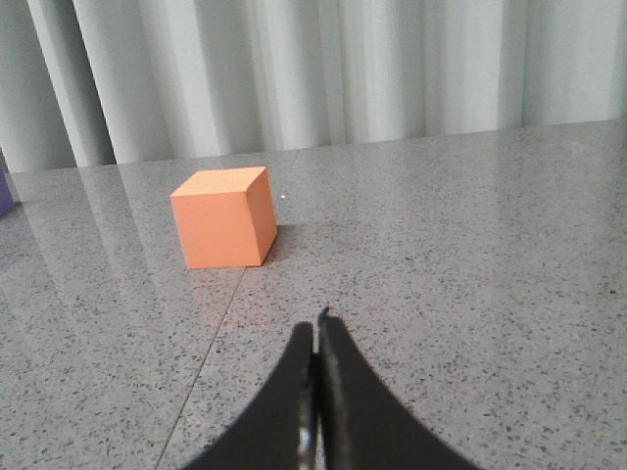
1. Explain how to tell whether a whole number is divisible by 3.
Add up its digits, and if the sum is divisible by 3, so is the number.
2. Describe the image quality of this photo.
The photo is fairly low in resolution and looks slightly soft and grainy.
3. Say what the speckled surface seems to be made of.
Speckled stone, such as granite
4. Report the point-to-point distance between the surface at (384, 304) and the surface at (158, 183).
0.405 m.
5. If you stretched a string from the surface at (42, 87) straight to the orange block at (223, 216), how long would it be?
0.540 m.
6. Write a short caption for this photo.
Robot gripper approaching an orange block
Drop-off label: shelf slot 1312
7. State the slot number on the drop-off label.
1312
